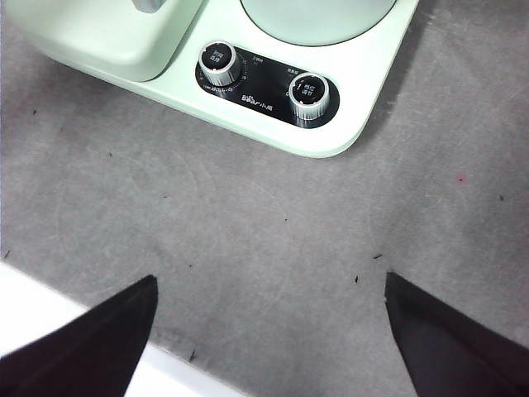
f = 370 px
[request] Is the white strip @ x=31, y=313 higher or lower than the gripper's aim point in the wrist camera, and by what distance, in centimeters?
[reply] Offset is 16.4 cm down.
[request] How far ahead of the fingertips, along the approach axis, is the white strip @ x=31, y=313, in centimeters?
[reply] About 19.5 cm along the axis.
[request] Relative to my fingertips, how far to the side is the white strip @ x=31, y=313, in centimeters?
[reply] 23.3 cm left, more or less.
